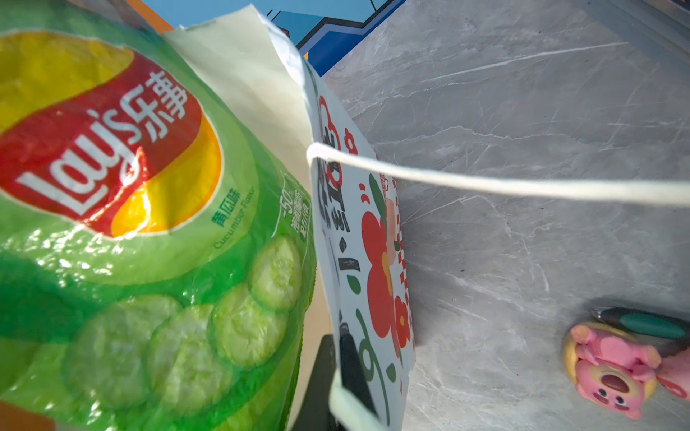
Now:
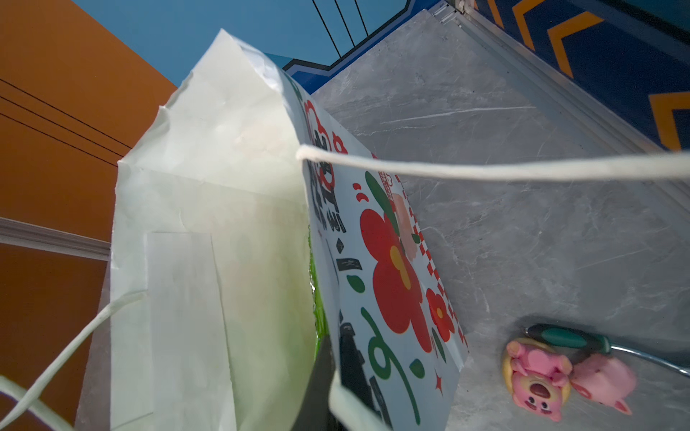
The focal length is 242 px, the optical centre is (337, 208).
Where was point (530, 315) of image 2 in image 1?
[604, 297]
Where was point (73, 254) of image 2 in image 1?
hidden
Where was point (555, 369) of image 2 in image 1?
[638, 360]
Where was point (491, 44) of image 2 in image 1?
out of view
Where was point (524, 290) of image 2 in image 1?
[597, 268]
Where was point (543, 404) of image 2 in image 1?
[618, 399]
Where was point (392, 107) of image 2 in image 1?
[435, 61]
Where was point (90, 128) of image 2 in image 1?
hidden
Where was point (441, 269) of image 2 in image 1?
[489, 244]
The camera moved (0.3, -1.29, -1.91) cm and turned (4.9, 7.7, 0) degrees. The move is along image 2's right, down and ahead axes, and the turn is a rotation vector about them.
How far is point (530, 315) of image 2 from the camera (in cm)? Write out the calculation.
Match in image 1: (604, 297)
Lens distortion: small
With the camera's turn undone = (604, 297) rotated by (-4.9, -7.7, 0) degrees = (548, 308)
Shift in x = 548 - 530 = 18 px
Pixels from centre = 548 - 337 = 211 px
Depth = (focal length * move right - pixels from centre * move ahead) / shift = (242 * 0.3 - 211 * (-1.91)) / 18 = (72.6 - (-403.01)) / 18 = 475.61 / 18 = 26.4 cm
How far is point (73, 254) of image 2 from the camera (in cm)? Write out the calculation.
Match in image 1: hidden, so can't triangulate
Depth ~ 74.3 cm
